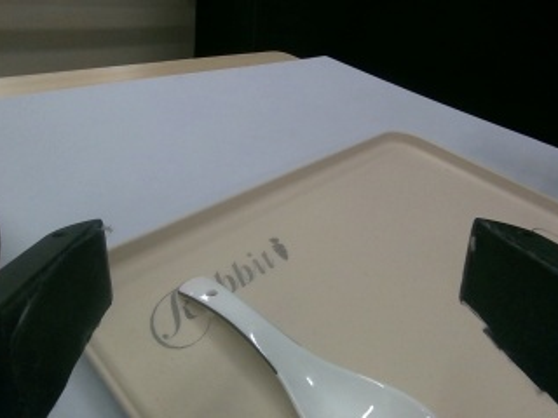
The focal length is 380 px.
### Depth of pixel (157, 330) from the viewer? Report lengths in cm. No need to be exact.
17

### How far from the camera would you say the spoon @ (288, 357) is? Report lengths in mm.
170

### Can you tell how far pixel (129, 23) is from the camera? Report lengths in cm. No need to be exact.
143

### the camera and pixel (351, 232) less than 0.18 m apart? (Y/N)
N.

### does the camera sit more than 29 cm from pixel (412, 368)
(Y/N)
N.

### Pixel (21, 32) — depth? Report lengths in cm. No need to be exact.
117

